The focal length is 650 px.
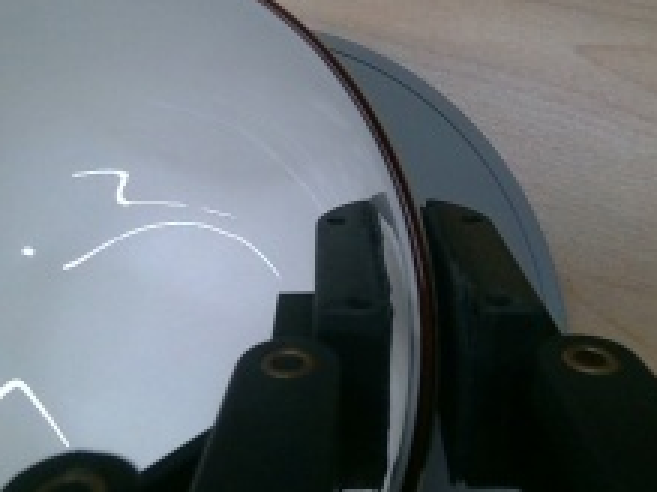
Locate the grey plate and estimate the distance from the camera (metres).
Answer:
[490,196], 0.144 metres

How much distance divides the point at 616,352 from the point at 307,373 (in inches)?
1.33

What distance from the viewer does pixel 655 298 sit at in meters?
0.142

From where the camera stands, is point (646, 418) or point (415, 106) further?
point (415, 106)

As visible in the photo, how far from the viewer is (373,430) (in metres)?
0.077

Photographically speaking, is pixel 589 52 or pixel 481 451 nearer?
pixel 481 451

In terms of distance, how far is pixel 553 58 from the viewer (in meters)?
0.152

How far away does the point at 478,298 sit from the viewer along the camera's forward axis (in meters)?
0.077

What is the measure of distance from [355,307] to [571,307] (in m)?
0.084

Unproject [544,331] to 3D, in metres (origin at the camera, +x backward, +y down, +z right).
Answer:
(-0.074, 0.010, 0.025)

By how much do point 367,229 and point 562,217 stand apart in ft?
0.234

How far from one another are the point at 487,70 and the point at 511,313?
9.6cm

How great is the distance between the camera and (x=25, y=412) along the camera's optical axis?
15.9 centimetres

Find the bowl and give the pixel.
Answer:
(10, 268)

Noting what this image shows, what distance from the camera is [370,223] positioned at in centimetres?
9.5

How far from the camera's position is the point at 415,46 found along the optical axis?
0.158 meters

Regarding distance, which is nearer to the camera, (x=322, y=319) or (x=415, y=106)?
(x=322, y=319)

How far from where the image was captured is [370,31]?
160 millimetres

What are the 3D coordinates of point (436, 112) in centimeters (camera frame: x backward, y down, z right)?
(-14.9, -3.1, 2.5)
